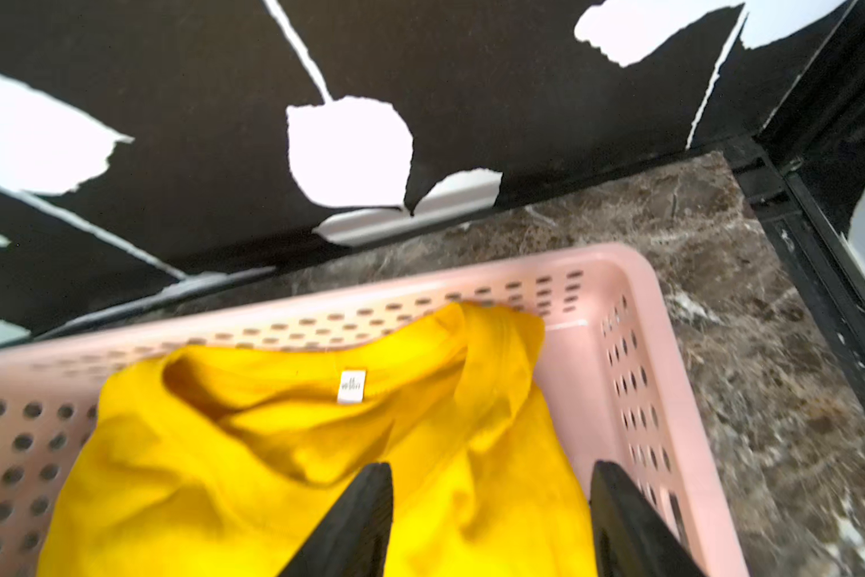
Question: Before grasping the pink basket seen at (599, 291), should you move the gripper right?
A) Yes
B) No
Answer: A

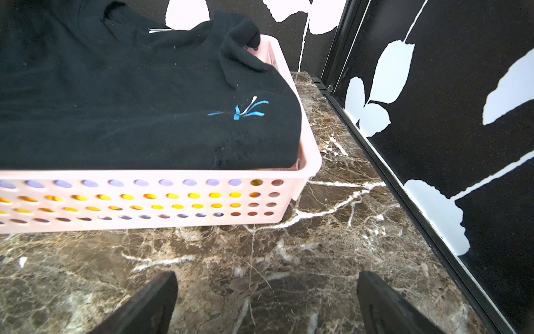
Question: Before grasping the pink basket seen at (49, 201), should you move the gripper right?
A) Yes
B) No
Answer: B

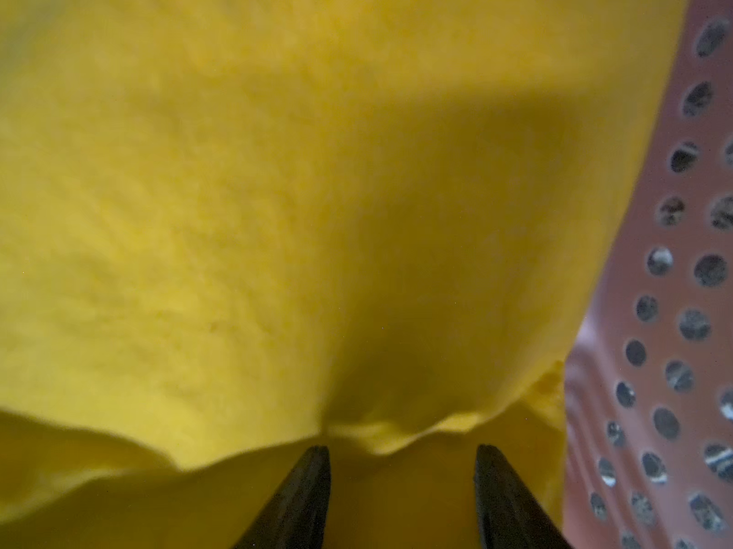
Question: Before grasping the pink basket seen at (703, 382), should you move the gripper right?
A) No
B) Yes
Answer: B

